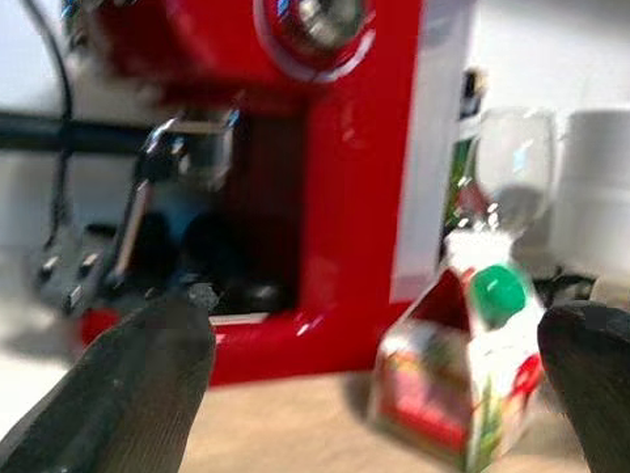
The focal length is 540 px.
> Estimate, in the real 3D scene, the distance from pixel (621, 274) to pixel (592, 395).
492 mm
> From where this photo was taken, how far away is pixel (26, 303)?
449 mm
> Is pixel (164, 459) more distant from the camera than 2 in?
Yep
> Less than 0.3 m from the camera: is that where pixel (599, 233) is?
Nope
